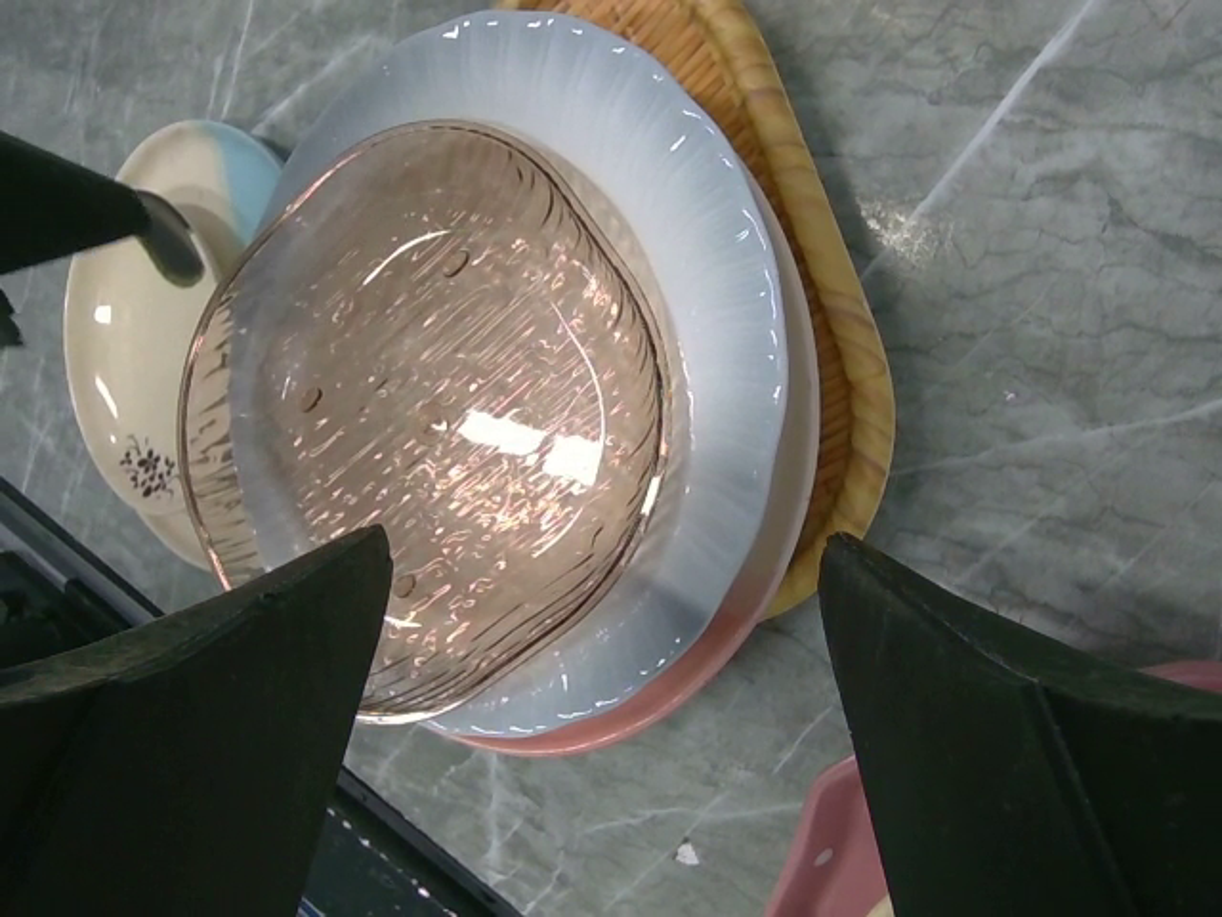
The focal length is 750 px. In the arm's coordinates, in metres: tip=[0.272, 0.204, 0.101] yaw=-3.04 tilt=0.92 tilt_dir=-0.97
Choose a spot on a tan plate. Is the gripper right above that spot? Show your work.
Tan plate: at (707, 39)
Where the gripper would land: (648, 531)
Offset right in the picture ≈ -0.011 m (measured parallel to the ground, though from here the point appears right of the landing spot)
Offset up in the picture ≈ 0.122 m
Picture right, in the arm's axes = (cos(yaw), sin(yaw)) = (cos(-3.04), sin(-3.04)) = (-0.995, -0.101)
Picture up, in the arm's axes = (-sin(yaw), cos(yaw)) = (0.101, -0.995)
Move = offset right × picture right + offset up × picture up = -0.011 × (-0.995, -0.101) + 0.122 × (0.101, -0.995) = (0.023, -0.120) m
Target = tip + move = (0.272, 0.204) + (0.023, -0.120) = (0.295, 0.084) m
Length of the move = √(0.023² + (-0.120)²) = 0.122 m
Lined up (within 0.02 m)? 0.122 ≥ 0.02, so no
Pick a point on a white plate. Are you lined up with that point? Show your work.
White plate: at (554, 81)
Where the gripper would land: (648, 531)
Offset right in the picture ≈ -0.031 m
Offset up in the picture ≈ 0.103 m
Picture right, in the arm's axes = (cos(yaw), sin(yaw)) = (cos(-3.04), sin(-3.04)) = (-0.995, -0.101)
Picture up, in the arm's axes = (-sin(yaw), cos(yaw)) = (0.101, -0.995)
Move = offset right × picture right + offset up × picture up = -0.031 × (-0.995, -0.101) + 0.103 × (0.101, -0.995) = (0.041, -0.099) m
Target = tip + move = (0.272, 0.204) + (0.041, -0.099) = (0.313, 0.105) m
Length of the move = √(0.041² + (-0.099)²) = 0.107 m
Lined up (within 0.02 m)? 0.107 ≥ 0.02, so no
